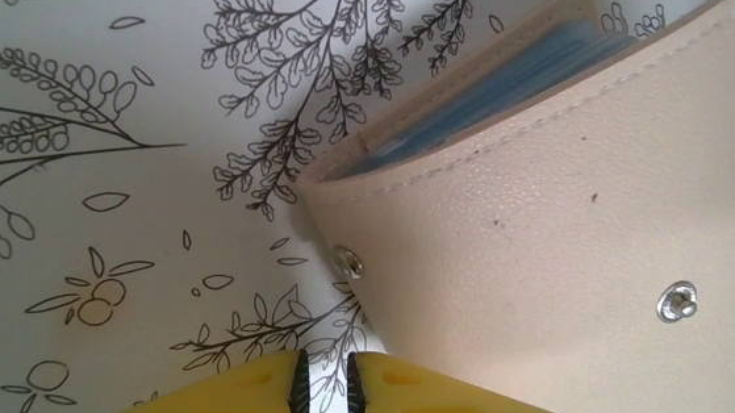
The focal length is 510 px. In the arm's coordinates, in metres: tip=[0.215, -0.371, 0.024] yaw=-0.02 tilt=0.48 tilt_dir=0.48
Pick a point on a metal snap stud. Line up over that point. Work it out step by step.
Metal snap stud: at (677, 303)
Where the gripper would land: (310, 350)
Offset right in the picture ≈ 0.064 m
Offset up in the picture ≈ 0.009 m
Picture right, in the arm's axes = (cos(yaw), sin(yaw)) = (cos(-0.02), sin(-0.02)) = (1.000, -0.020)
Picture up, in the arm's axes = (-sin(yaw), cos(yaw)) = (0.020, 1.000)
Move = offset right * picture right + offset up * picture up = 0.064 * (1.000, -0.020) + 0.009 * (0.020, 1.000) = (0.064, 0.008) m
Target = tip + move = (0.215, -0.371) + (0.064, 0.008) = (0.279, -0.363) m
Distance to move = sqrt(0.064^2 + 0.008^2) = 0.064 m
Lined up before the move (within 0.02 m)? 0.064 >= 0.02, so no
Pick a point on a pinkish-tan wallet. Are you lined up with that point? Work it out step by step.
Pinkish-tan wallet: at (543, 258)
Where the gripper would land: (310, 350)
Offset right in the picture ≈ 0.033 m
Offset up in the picture ≈ 0.023 m
Picture right, in the arm's axes = (cos(yaw), sin(yaw)) = (cos(-0.02), sin(-0.02)) = (1.000, -0.020)
Picture up, in the arm's axes = (-sin(yaw), cos(yaw)) = (0.020, 1.000)
Move = offset right * picture right + offset up * picture up = 0.033 * (1.000, -0.020) + 0.023 * (0.020, 1.000) = (0.033, 0.022) m
Target = tip + move = (0.215, -0.371) + (0.033, 0.022) = (0.248, -0.349) m
Distance to move = sqrt(0.033^2 + 0.022^2) = 0.040 m
Lined up (within 0.02 m)? 0.040 >= 0.02, so no
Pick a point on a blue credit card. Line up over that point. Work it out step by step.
Blue credit card: at (575, 46)
Where the gripper would land: (310, 350)
Offset right in the picture ≈ 0.053 m
Offset up in the picture ≈ 0.058 m
Picture right, in the arm's axes = (cos(yaw), sin(yaw)) = (cos(-0.02), sin(-0.02)) = (1.000, -0.020)
Picture up, in the arm's axes = (-sin(yaw), cos(yaw)) = (0.020, 1.000)
Move = offset right * picture right + offset up * picture up = 0.053 * (1.000, -0.020) + 0.058 * (0.020, 1.000) = (0.054, 0.057) m
Target = tip + move = (0.215, -0.371) + (0.054, 0.057) = (0.269, -0.314) m
Distance to move = sqrt(0.054^2 + 0.057^2) = 0.079 m
Lined up before the move (within 0.02 m)? 0.079 >= 0.02, so no
